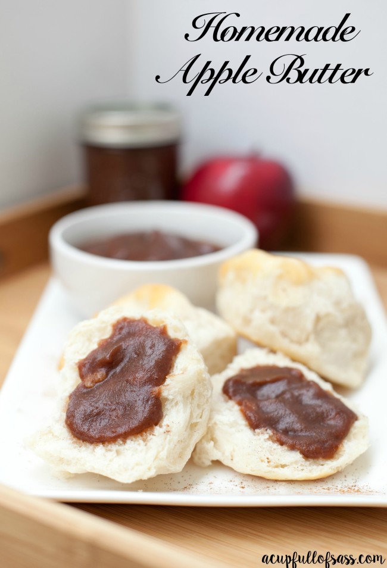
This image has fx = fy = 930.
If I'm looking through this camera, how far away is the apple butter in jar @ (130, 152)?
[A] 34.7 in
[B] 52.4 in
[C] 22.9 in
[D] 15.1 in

C

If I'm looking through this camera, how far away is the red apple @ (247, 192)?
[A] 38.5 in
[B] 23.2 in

B

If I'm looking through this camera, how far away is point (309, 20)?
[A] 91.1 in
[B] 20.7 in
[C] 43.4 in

B

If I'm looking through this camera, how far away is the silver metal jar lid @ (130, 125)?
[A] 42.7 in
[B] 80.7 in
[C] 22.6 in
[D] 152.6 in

C

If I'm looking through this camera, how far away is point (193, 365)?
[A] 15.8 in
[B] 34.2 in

A

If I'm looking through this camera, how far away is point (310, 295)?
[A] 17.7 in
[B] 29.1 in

A

